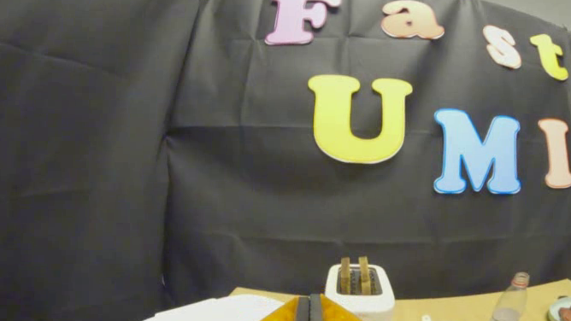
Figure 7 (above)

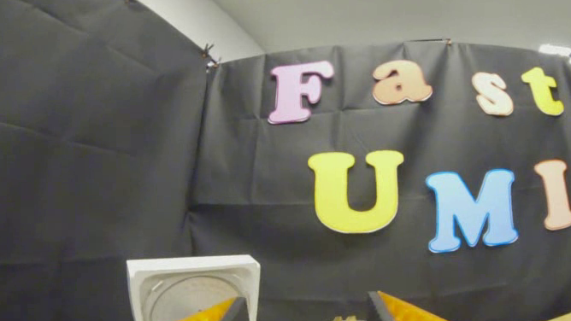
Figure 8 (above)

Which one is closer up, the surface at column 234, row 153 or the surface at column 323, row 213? The surface at column 323, row 213
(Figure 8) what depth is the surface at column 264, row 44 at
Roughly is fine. 129 inches
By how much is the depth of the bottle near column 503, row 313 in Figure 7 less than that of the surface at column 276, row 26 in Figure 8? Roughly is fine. 103 inches
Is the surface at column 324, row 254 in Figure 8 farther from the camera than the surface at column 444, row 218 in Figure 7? Yep
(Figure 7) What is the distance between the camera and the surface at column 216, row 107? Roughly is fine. 39 inches
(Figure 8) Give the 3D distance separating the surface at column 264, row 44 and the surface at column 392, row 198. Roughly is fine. 122 inches
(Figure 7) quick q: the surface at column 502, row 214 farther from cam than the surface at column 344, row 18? Nope
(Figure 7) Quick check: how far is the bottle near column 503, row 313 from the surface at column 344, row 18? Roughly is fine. 47 inches
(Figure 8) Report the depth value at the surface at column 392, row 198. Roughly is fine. 35 inches
